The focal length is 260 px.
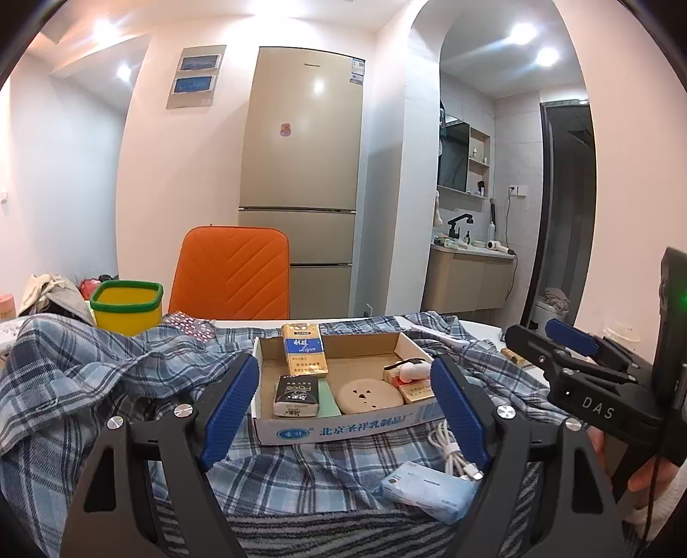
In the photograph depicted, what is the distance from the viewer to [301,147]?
1.007 metres

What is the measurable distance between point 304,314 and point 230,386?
3.779 ft

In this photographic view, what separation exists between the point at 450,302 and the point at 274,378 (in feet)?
4.815

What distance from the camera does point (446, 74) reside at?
1.554 m

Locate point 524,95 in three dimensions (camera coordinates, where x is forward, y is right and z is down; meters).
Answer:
(1.401, 1.571, -1.646)

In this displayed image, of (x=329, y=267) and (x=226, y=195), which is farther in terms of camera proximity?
(x=226, y=195)

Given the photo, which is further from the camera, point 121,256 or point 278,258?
point 121,256

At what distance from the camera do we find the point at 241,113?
1276mm

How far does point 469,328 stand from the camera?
0.571m

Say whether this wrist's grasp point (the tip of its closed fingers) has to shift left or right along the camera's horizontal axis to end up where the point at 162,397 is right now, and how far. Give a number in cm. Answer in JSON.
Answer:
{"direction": "left", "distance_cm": 18.7}

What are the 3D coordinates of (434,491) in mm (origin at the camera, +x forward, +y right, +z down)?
(154, 74, 163)

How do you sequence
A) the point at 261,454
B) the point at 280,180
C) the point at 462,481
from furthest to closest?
the point at 280,180 > the point at 261,454 > the point at 462,481

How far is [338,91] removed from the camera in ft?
3.181

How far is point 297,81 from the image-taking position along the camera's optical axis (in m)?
0.902

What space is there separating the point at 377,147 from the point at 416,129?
12.76 inches

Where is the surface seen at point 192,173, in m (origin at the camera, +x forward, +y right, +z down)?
(1.297, -0.901, -0.680)

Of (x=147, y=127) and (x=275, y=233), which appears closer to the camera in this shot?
(x=275, y=233)

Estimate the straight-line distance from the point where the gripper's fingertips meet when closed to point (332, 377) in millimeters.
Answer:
252

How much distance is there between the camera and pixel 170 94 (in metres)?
1.067

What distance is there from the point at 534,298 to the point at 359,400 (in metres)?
2.103

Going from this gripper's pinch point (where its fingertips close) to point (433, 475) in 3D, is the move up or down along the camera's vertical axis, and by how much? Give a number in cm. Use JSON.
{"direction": "down", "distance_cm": 13.0}

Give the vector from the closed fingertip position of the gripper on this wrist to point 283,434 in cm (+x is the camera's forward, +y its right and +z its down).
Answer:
(9.2, -5.7, 10.9)

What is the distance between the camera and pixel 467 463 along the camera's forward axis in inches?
7.66

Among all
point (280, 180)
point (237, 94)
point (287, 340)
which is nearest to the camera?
point (287, 340)

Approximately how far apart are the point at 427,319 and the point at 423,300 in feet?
3.672

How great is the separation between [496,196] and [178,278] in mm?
2373

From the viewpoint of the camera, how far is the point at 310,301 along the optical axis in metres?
1.218
